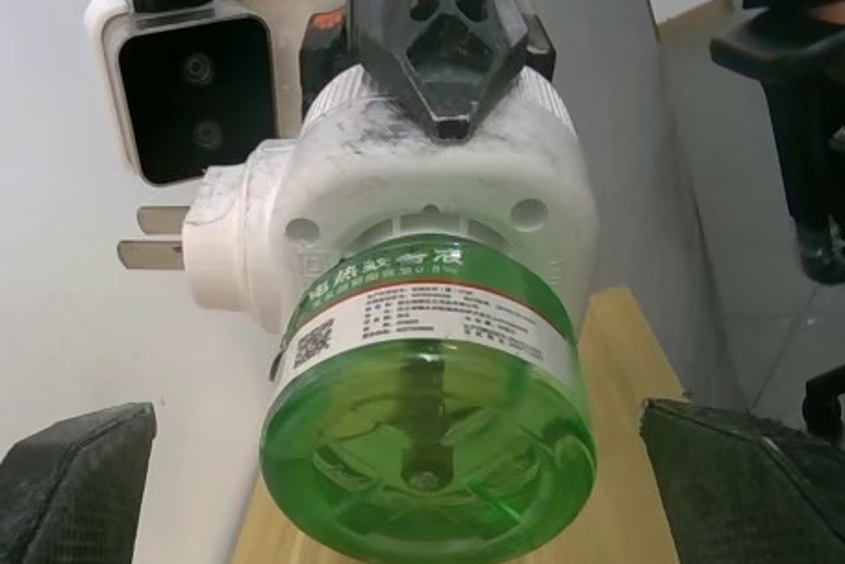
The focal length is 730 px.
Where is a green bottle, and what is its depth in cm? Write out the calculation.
Pixel: (428, 446)
Edges: (275, 402), (586, 402)
Span in pixels = 586 - 275 = 311 px
True span ≈ 3.8 cm
Distance = focal length × true span / span in pixels = 730 × 3.8 / 311 = 8.9 cm
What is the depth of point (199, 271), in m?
0.133
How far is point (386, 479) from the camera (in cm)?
9.7
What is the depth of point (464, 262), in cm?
9.7
